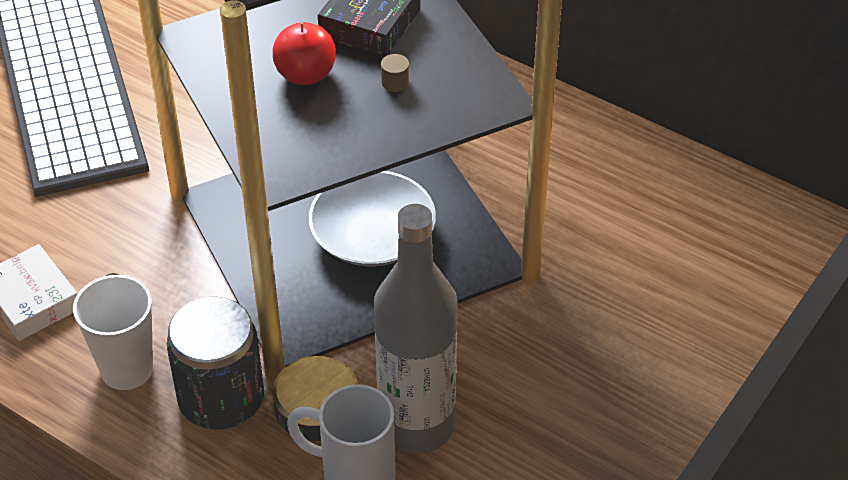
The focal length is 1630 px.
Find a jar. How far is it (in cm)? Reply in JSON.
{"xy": [215, 363], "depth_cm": 152.7}
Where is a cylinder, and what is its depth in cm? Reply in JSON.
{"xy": [395, 72], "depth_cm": 155.7}
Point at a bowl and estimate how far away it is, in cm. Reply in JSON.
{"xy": [365, 217], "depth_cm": 178.1}
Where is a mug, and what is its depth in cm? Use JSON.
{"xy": [352, 425], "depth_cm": 155.8}
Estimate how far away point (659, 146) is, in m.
1.868
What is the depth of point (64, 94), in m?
1.907
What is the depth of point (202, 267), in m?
1.747
